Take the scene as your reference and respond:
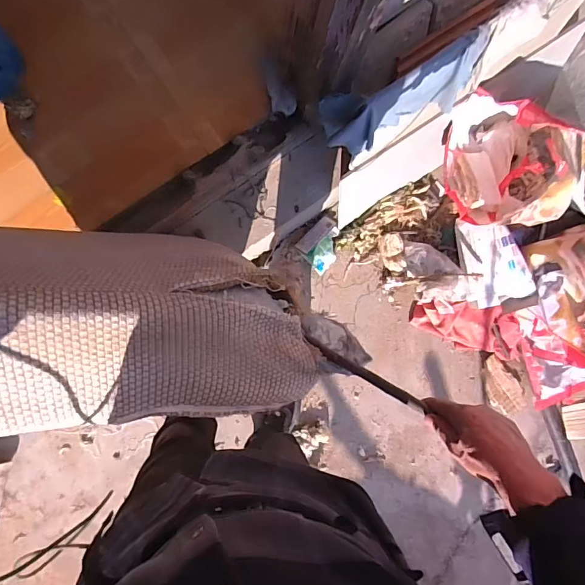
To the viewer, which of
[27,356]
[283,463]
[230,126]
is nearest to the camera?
[27,356]

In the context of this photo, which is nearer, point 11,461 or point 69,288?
point 69,288

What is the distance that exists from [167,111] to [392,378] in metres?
0.99

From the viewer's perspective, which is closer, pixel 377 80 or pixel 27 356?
pixel 27 356

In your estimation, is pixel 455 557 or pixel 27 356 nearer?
pixel 27 356

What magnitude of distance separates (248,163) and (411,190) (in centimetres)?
51.5

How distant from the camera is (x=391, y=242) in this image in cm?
130.3

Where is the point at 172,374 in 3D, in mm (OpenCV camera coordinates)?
(-159, 109, 556)

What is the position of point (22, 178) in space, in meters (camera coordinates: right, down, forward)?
(-0.647, -0.271, 1.025)

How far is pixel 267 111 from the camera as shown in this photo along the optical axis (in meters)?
1.10

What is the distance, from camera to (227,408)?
0.61 meters

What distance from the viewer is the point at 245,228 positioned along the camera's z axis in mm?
1106

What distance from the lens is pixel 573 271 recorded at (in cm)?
122.6

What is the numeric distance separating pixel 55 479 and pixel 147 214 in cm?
83.6

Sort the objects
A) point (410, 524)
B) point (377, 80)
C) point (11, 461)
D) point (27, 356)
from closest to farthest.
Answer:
point (27, 356) < point (377, 80) < point (11, 461) < point (410, 524)

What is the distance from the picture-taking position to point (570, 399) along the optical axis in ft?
4.53

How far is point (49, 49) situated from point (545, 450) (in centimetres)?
184.9

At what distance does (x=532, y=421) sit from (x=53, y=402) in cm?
142.7

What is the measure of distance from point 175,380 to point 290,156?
0.73 m

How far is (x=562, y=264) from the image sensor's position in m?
1.22

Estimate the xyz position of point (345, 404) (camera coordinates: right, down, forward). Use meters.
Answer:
(0.167, 0.355, 1.337)

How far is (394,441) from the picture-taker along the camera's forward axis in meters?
1.36

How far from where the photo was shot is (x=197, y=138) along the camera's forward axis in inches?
42.36
